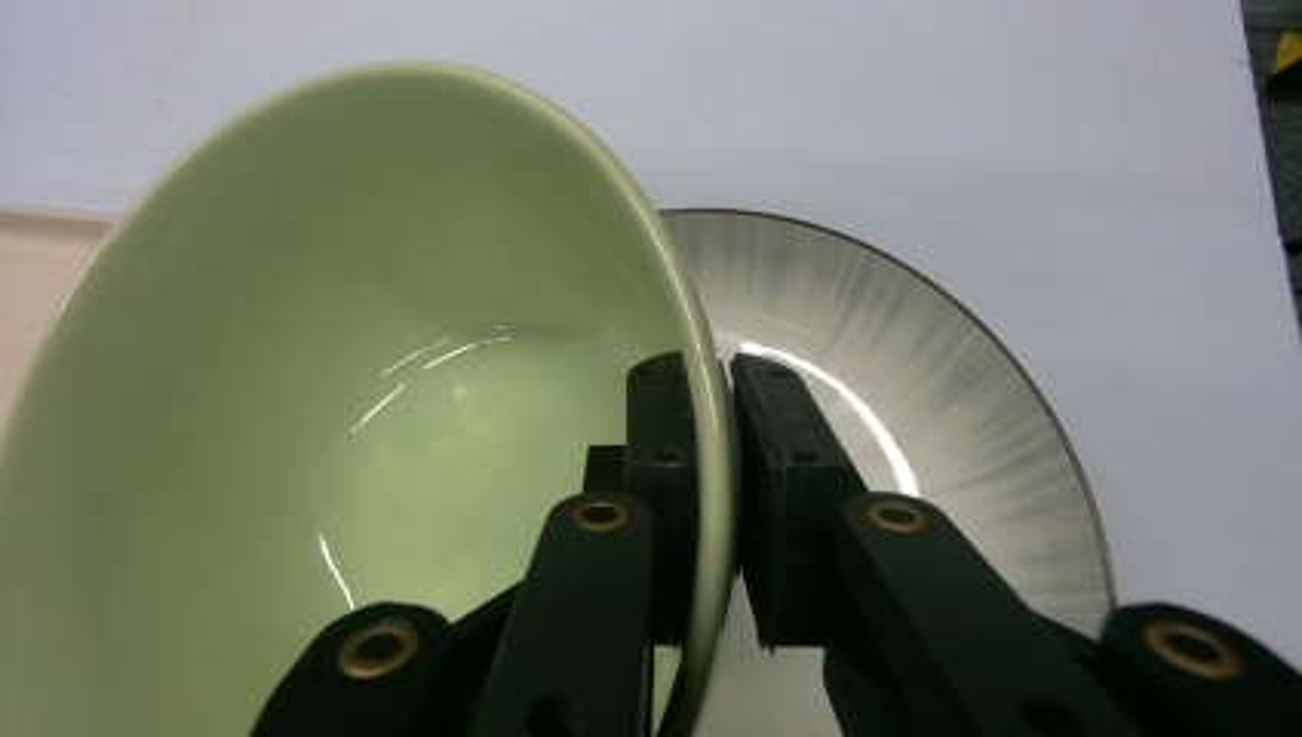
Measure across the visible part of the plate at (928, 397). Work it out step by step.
Actual span ≈ 12.2 cm
Edges: (708, 209), (1108, 568)
Span in pixels = √((1108 − 708)² + (568 − 209)²) = 537 px
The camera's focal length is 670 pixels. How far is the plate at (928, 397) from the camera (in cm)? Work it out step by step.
Distance from the camera = focal length × actual span ÷ span in pixels = 670 × 12.2 ÷ 537 = 15.2 cm
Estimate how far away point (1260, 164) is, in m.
0.190
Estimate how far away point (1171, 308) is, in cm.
17.7
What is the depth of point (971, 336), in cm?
15.4
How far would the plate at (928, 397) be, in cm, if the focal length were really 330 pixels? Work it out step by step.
Distance from the camera = focal length × actual span ÷ span in pixels = 330 × 12.2 ÷ 537 = 7.5 cm
